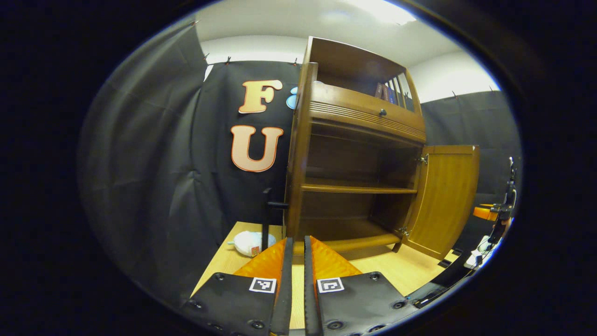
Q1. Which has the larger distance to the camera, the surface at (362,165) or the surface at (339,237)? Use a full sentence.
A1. Of the surface at (362,165) and the surface at (339,237), the camera is farther from the surface at (362,165).

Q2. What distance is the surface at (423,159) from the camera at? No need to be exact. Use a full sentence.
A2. From where the picture was taken, the surface at (423,159) is about 466 mm away.

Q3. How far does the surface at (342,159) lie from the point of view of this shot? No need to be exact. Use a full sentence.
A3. Measured from the camera, the surface at (342,159) is 809 mm away.

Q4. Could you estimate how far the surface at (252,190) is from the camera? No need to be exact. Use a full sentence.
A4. Seen from the camera, the surface at (252,190) lies at a depth of 903 mm.

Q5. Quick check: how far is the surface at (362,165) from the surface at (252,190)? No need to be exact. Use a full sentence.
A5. The surface at (362,165) and the surface at (252,190) are 702 mm apart.

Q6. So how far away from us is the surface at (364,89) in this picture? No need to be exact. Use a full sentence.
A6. The z-distance from the camera to the surface at (364,89) is 827 mm.

